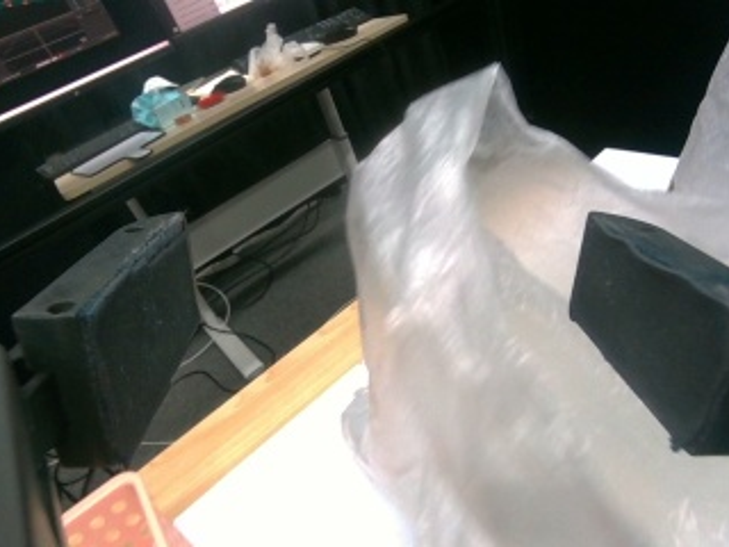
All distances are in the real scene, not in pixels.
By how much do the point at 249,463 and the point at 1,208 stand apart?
5.139ft

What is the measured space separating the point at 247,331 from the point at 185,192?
513mm

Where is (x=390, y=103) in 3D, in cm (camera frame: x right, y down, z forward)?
(12.4, -80.1, 233.6)

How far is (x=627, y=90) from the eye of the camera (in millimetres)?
1200

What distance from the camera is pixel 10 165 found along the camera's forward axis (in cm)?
148.2

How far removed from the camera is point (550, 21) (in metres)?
1.281

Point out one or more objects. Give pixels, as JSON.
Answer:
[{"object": "bag", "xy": [481, 343]}]

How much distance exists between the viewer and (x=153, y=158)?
1.026 metres

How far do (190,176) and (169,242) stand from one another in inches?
64.17

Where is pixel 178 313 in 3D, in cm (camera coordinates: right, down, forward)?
(-3.7, 0.8, 9.7)

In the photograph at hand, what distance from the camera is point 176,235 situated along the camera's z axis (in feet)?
0.317

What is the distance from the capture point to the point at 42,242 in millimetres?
899

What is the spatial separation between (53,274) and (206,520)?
1.500 metres

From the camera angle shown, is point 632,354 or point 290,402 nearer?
point 632,354

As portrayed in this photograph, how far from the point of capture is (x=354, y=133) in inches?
89.51

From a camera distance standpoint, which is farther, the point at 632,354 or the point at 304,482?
the point at 304,482

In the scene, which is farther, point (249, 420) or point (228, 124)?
point (228, 124)

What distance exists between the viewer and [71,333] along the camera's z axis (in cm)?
6.7
